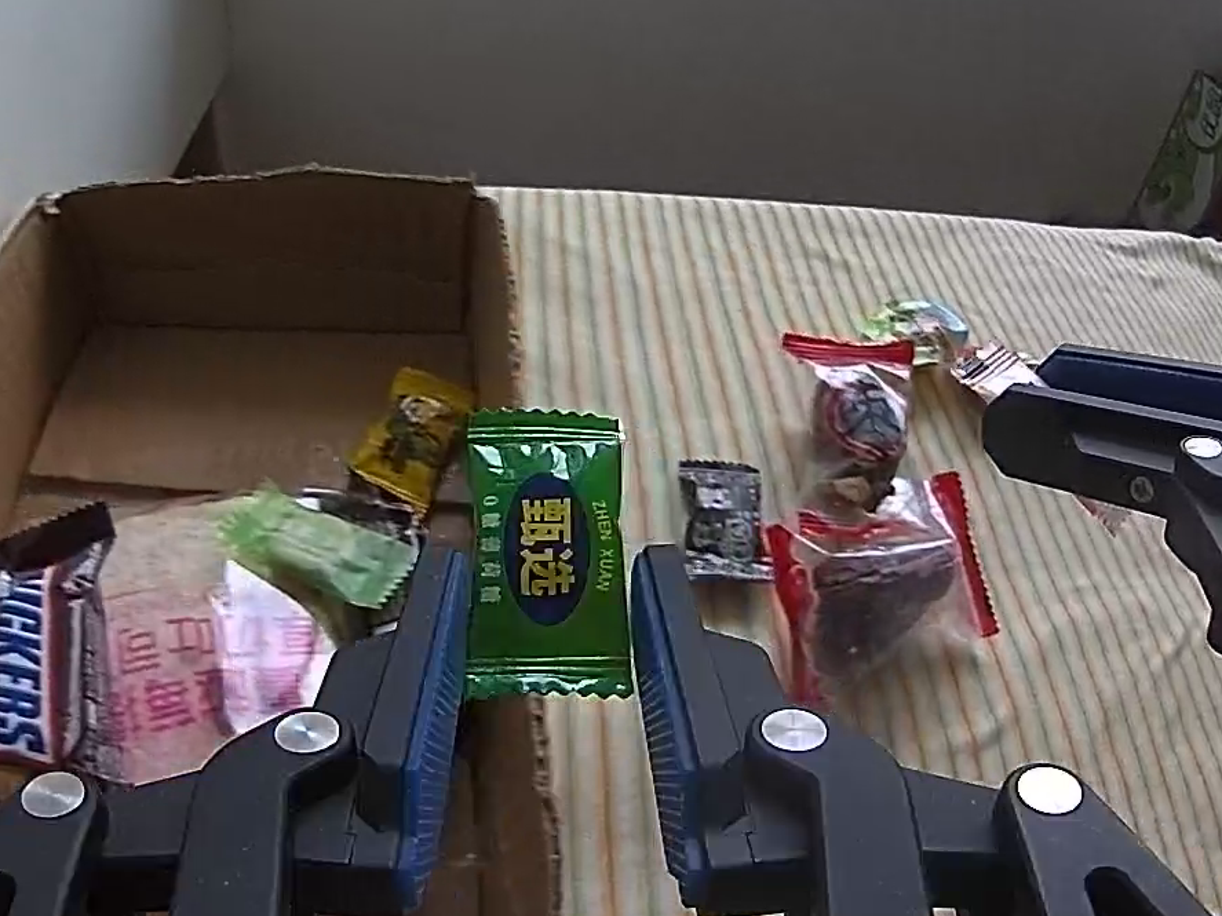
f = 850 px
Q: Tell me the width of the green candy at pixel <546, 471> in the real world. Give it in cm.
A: 2.2 centimetres
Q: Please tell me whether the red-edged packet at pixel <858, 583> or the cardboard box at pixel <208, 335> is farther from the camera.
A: The cardboard box
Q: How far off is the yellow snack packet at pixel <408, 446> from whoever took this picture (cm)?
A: 25.9 centimetres
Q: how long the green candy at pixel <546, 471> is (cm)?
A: 4.4 centimetres
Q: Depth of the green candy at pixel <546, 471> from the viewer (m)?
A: 0.130 metres
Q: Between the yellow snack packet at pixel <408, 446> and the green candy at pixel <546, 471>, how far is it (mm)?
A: 136 millimetres
